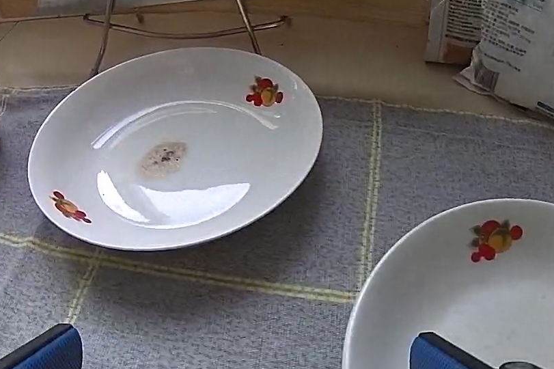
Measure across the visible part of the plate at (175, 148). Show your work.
True size ≈ 18.1 cm
Edges: (29, 184), (320, 114)
Size in the image = √((320 - 29)² + (184 - 114)²) = 299 px
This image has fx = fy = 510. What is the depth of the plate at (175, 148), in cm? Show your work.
Depth = focal length · true size / size in the image = 510 · 18.1 / 299 = 30.9 cm
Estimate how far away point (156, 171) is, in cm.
32.0
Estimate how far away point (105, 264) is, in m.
0.282
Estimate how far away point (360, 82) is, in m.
0.374
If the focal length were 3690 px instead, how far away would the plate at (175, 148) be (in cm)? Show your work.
Depth = focal length · true size / size in the image = 3690 · 18.1 / 299 = 223.4 cm
